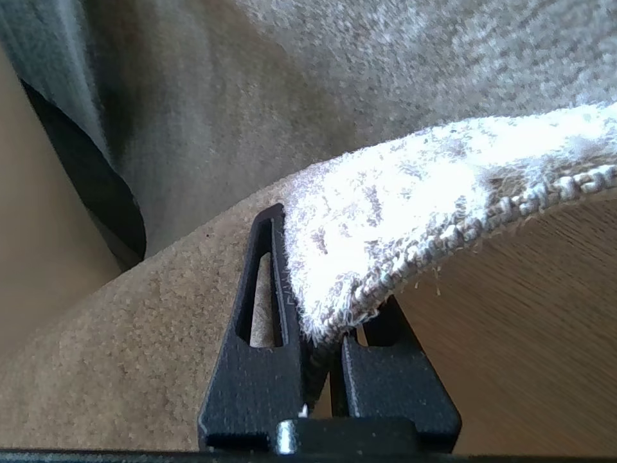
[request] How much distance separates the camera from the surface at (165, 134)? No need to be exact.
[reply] 38 cm
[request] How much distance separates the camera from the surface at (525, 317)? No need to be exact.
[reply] 25 cm
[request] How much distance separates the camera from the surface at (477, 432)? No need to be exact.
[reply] 34 cm
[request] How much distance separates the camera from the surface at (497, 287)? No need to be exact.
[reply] 25 cm
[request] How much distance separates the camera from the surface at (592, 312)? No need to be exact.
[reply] 22 cm
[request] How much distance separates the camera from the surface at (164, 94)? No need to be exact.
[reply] 34 cm
